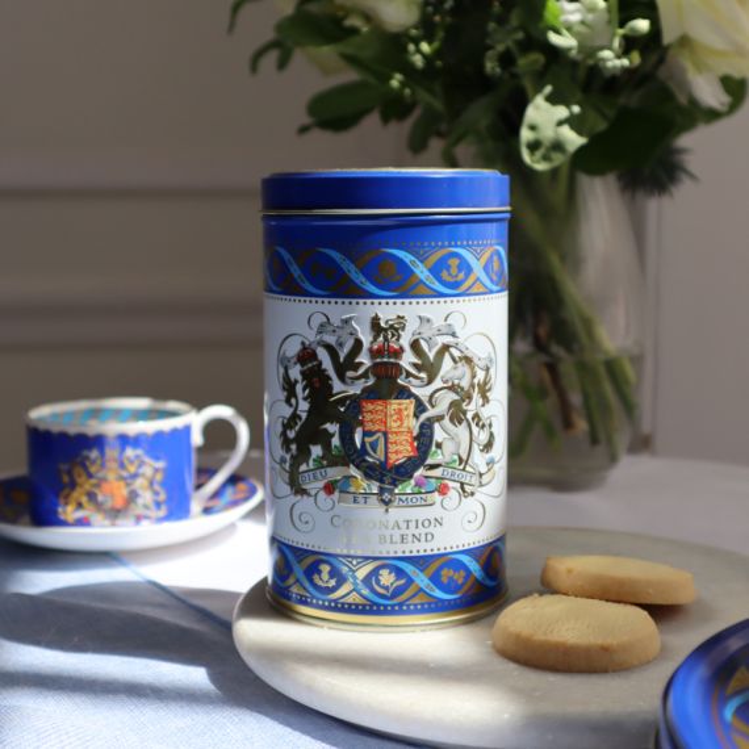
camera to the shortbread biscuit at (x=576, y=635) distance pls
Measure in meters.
0.608

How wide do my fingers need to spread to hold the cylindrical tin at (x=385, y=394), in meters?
0.082

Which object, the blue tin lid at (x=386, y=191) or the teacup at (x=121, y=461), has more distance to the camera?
teacup

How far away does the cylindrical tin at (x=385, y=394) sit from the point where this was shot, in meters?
0.631

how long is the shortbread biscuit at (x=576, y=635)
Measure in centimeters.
5.5

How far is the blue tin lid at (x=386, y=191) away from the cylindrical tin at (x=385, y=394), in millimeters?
70

